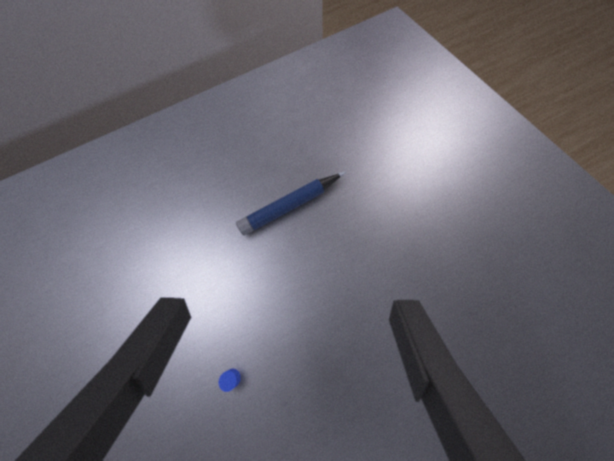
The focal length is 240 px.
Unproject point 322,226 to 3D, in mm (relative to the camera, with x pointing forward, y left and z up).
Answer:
(272, -18, 4)

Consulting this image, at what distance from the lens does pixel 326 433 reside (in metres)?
0.21

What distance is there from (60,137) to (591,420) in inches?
38.15

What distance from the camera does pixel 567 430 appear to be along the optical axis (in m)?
0.20

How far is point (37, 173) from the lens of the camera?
1.081 ft

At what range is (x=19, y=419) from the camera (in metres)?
0.23

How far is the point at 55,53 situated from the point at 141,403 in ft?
2.05

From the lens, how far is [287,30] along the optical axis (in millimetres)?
605

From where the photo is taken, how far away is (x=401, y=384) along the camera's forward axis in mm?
215

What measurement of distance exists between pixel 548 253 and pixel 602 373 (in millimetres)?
106

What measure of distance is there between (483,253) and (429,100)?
0.21 meters

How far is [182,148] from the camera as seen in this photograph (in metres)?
0.33

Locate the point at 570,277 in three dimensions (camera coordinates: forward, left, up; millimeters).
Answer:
(234, -257, -45)

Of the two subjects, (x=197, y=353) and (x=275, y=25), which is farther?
(x=275, y=25)

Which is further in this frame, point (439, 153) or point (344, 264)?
point (439, 153)

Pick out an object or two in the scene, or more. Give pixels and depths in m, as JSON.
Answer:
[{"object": "cap", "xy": [229, 380], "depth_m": 0.216}, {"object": "marker", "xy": [286, 204], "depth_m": 0.266}]

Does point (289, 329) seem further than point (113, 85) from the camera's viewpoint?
No

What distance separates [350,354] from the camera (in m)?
0.23
